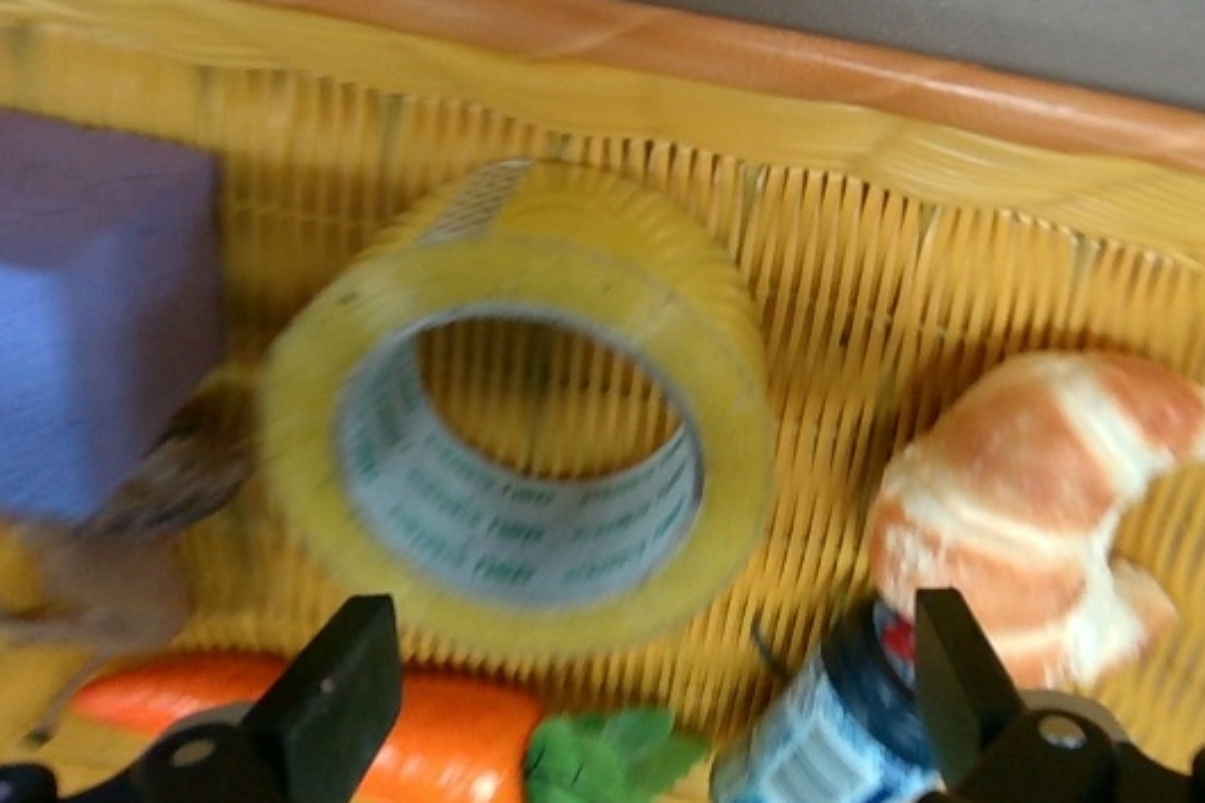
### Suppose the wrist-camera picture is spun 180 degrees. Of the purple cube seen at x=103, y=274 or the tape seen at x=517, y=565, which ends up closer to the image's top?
the tape

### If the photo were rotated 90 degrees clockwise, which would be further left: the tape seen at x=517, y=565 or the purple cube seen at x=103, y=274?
the tape

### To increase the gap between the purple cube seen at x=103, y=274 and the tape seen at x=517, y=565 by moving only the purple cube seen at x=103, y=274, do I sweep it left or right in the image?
left

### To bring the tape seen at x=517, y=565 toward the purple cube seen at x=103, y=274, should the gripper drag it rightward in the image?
no

